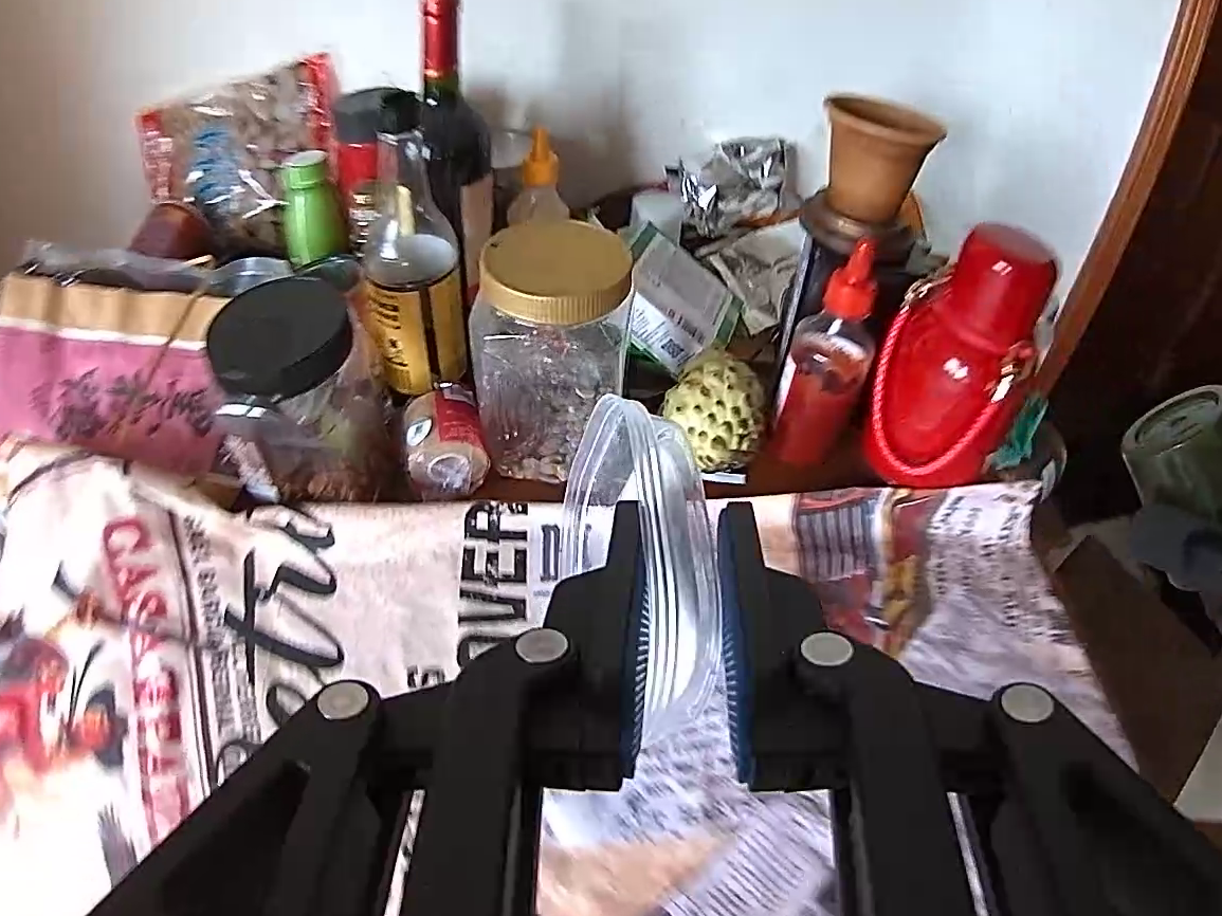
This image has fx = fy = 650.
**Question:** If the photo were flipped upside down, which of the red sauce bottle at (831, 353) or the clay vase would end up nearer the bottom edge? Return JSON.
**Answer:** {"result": "the clay vase"}

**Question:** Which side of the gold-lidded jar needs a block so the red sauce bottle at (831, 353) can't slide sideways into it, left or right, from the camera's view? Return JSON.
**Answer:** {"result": "right"}

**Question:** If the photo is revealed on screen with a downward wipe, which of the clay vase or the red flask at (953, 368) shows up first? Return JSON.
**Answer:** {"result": "the clay vase"}

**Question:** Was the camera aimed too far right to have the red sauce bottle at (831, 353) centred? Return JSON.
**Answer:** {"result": "no"}

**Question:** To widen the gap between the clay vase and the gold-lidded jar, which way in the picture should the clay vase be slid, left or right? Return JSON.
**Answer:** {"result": "right"}

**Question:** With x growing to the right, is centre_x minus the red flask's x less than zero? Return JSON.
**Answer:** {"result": "yes"}

